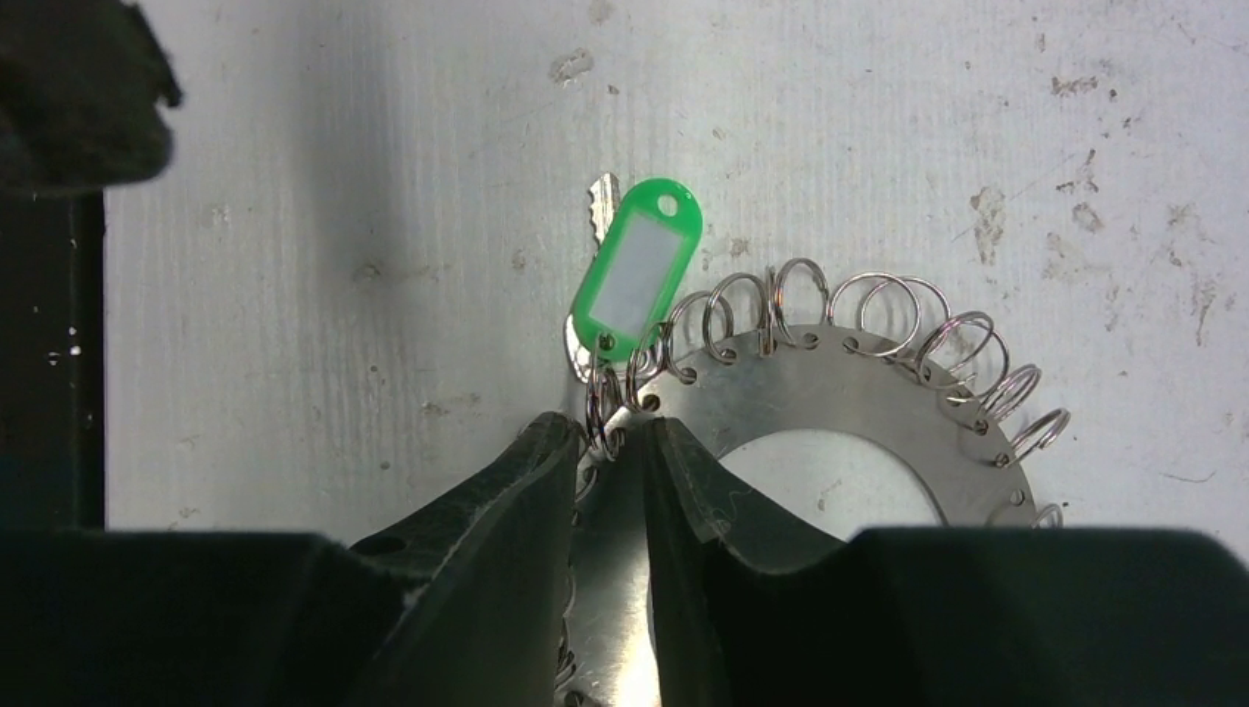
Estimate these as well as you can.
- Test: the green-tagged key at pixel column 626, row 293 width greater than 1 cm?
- Yes
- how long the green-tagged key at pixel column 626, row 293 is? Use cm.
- 5 cm
